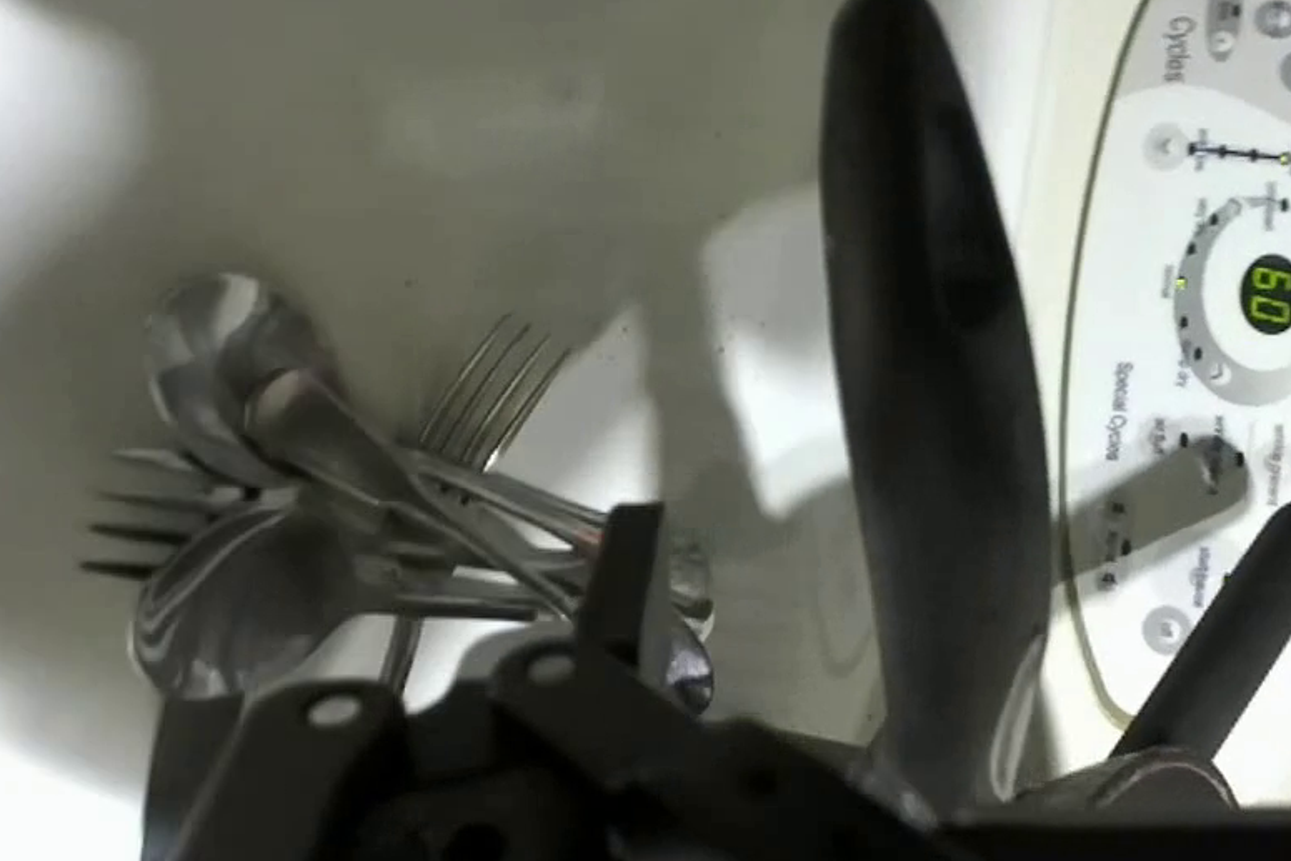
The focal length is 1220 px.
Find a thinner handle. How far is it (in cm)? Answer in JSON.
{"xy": [1231, 632], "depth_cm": 39.3}
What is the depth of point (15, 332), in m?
0.211
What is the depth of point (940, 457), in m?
0.149
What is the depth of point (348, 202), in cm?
26.5
